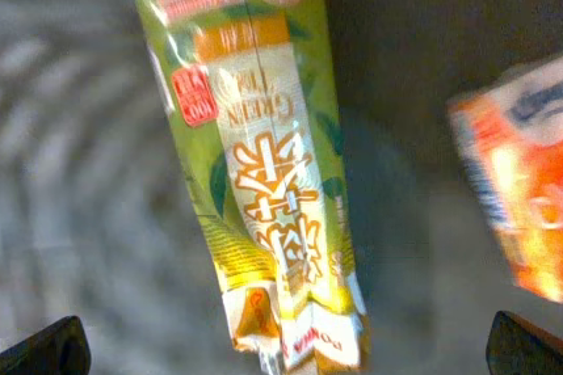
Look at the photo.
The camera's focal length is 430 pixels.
- what move, relative to the hand itself, reaches the green packet at column 230, row 3
Report lengths in cm.
- 1.5 cm to the left, 6.6 cm up, 5.2 cm forward
- Would a 8.8 cm advance of the TCP along its approach vector fall short of the orange packet at column 557, row 139? Reply YES or NO.
- NO
- What two moves in the plane at right angles to the fingers would put the TCP in line with the orange packet at column 557, row 139? Report lengths in cm.
- 8.5 cm to the right, 2.7 cm up
